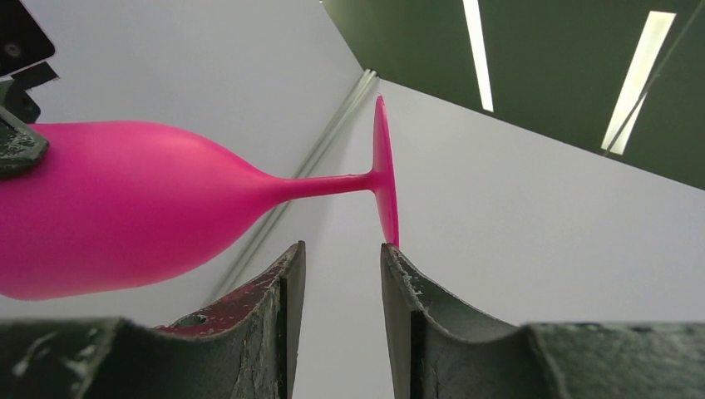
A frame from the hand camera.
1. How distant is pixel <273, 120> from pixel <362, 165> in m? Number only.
0.240
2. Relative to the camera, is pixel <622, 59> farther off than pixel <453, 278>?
yes
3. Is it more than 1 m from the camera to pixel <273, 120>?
no
